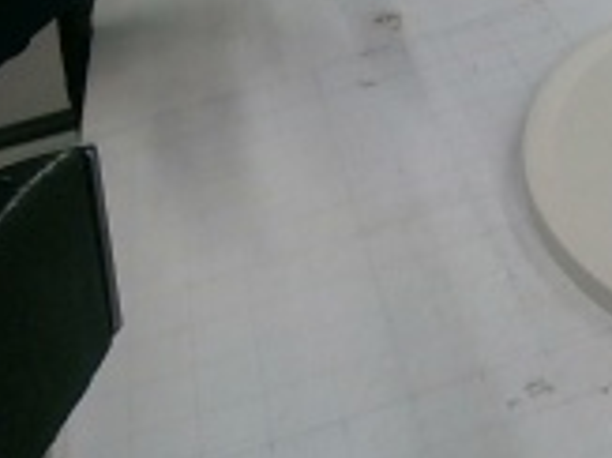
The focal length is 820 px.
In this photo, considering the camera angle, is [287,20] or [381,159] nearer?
[381,159]

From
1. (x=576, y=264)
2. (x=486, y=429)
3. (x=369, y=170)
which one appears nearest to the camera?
(x=486, y=429)

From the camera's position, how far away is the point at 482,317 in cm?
28.6

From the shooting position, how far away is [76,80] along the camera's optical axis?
502mm

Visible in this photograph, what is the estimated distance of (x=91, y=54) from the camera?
0.49 meters

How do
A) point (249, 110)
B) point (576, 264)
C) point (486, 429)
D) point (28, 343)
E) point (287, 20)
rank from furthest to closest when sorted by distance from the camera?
point (287, 20) > point (249, 110) > point (576, 264) > point (486, 429) > point (28, 343)

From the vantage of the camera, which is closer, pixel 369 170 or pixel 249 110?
pixel 369 170

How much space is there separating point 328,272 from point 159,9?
10.18 inches

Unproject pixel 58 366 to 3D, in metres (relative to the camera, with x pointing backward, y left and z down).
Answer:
(-0.084, 0.024, 0.013)

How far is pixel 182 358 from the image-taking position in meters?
0.31

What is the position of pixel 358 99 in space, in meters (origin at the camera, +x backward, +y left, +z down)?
(-0.391, -0.026, -0.063)

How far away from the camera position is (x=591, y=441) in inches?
9.62

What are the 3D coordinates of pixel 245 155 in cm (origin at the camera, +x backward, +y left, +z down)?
(-38.3, 2.7, -3.5)

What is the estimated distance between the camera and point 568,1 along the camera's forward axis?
0.40 metres

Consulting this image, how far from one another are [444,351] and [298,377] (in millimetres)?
51

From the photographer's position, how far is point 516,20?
0.41 metres

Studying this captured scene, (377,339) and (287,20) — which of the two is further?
(287,20)

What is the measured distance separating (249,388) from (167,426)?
3.0 centimetres

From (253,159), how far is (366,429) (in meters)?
0.15

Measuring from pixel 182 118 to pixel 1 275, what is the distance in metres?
0.35

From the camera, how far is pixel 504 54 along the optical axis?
387 mm

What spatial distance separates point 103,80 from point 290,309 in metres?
0.21

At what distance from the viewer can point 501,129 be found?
35.1 cm
